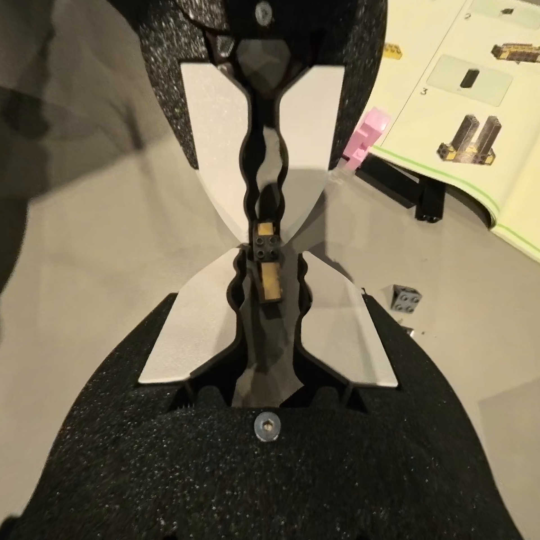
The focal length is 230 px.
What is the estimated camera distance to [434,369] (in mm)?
65

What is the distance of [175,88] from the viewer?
0.310ft

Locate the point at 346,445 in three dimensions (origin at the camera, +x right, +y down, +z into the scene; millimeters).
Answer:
(16, 36, 47)

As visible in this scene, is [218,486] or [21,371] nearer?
[218,486]

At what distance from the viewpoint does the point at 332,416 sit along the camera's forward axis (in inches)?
2.02

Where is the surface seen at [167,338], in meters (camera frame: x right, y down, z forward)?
(-0.033, 0.022, 0.074)

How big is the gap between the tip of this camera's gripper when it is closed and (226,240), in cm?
3.5

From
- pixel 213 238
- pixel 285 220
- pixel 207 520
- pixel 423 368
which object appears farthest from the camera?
pixel 213 238

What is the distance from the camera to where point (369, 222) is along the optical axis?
0.17 metres

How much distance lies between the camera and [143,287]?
14.9 centimetres

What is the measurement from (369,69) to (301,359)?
0.380 feet

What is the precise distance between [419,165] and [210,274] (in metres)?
0.17

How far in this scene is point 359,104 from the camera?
0.10 meters

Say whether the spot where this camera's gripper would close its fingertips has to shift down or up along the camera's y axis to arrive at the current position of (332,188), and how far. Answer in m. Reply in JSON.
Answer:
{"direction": "up", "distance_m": 0.050}

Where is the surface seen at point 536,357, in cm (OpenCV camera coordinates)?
(19.9, 6.5, 16.9)

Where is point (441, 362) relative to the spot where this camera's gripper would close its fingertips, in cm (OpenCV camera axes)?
(12.2, 7.6, 1.9)

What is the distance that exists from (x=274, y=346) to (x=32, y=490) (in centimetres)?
16.4

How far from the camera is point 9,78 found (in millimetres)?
152

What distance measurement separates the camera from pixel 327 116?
0.10 metres

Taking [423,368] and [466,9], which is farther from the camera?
[466,9]

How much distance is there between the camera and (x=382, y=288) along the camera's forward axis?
0.536 feet

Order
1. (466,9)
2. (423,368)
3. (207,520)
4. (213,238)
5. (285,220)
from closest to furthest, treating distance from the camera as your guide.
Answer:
1. (207,520)
2. (423,368)
3. (285,220)
4. (213,238)
5. (466,9)

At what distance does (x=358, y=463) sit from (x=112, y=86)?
238 mm

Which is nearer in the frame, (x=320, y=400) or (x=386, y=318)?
(x=320, y=400)

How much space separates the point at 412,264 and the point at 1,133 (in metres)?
0.29

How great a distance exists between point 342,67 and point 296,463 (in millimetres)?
132

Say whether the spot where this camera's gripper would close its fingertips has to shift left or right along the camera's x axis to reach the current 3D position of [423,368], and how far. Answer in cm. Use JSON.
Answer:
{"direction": "right", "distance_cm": 4.4}
